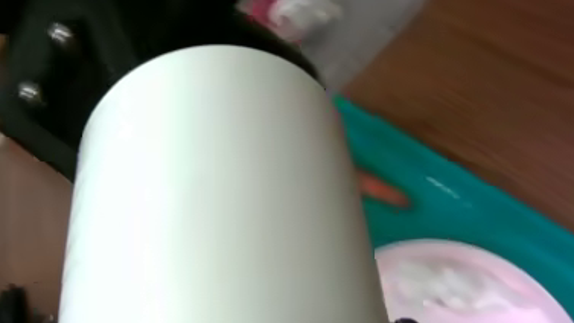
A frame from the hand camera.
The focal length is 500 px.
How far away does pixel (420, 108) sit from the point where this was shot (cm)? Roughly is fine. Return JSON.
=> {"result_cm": 47}
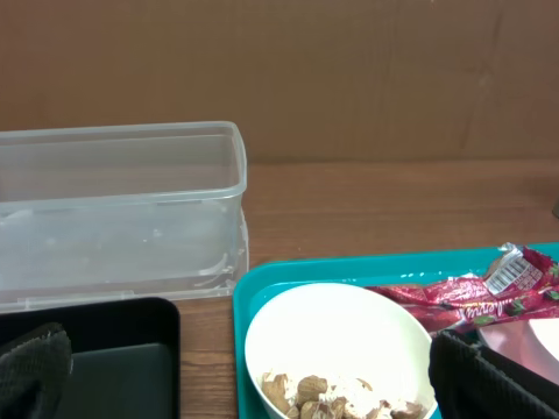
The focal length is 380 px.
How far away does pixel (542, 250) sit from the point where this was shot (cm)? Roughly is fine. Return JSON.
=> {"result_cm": 40}
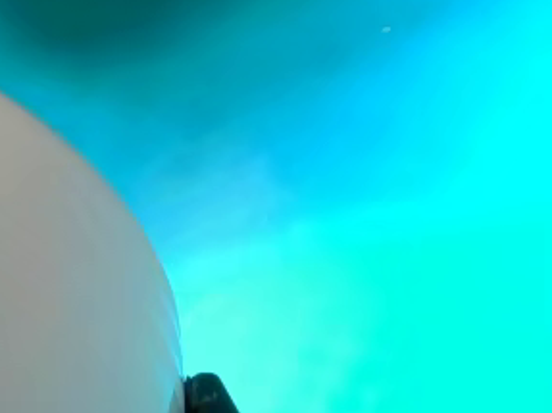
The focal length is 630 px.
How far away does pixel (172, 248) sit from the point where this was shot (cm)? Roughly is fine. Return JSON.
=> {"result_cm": 20}
